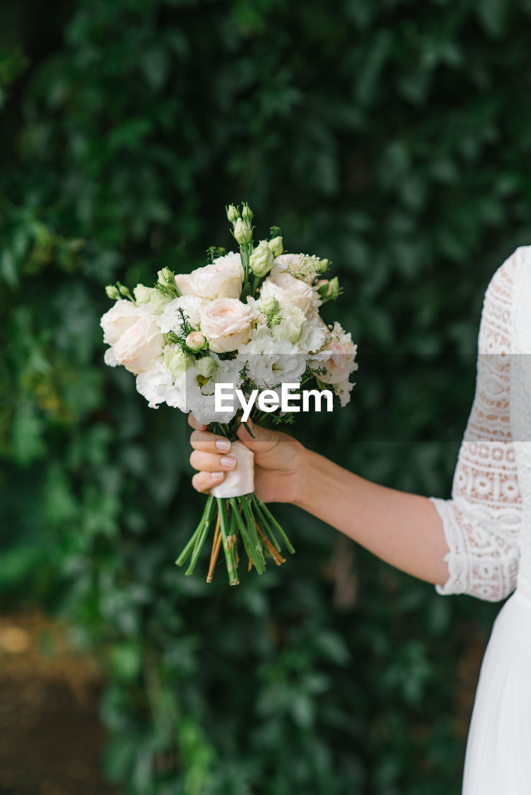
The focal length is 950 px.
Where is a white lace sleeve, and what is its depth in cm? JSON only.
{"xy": [485, 465], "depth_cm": 101.2}
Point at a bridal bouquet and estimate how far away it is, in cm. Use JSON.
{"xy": [235, 365], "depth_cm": 84.7}
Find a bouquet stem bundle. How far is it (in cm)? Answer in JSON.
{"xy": [234, 531], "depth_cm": 93.0}
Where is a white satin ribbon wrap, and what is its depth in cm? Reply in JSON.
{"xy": [238, 474], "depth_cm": 89.6}
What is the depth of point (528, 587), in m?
0.972
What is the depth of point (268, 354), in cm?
83.5
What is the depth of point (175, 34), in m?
1.311
